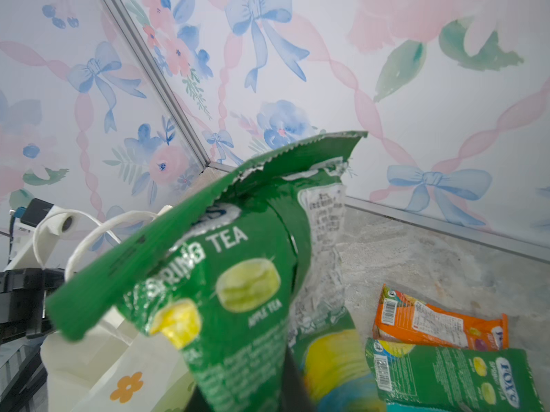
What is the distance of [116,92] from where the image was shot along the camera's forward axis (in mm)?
588

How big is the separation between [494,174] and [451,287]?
17.2 centimetres

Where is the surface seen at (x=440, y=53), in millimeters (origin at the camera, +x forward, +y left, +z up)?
(322, -207, 182)

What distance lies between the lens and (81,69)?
0.515 metres

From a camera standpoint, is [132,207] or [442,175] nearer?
[442,175]

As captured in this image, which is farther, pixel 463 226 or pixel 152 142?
pixel 152 142

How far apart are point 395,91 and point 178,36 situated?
1.586ft

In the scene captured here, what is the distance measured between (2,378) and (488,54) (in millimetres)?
1100

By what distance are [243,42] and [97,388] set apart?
527 millimetres

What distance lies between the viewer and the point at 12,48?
0.414m

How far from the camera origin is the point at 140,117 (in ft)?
2.150

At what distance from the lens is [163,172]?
0.756m

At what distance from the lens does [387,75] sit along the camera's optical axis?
0.368 m

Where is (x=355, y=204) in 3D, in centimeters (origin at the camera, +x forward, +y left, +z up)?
(55.3, -17.7, 0.2)

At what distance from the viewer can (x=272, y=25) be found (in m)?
0.403

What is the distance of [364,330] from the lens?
39.1 centimetres

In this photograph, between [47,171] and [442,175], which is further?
[47,171]

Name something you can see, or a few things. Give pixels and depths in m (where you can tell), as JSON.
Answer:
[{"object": "green packet", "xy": [221, 285]}, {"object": "wallpaper", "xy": [436, 89], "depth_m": 0.351}]
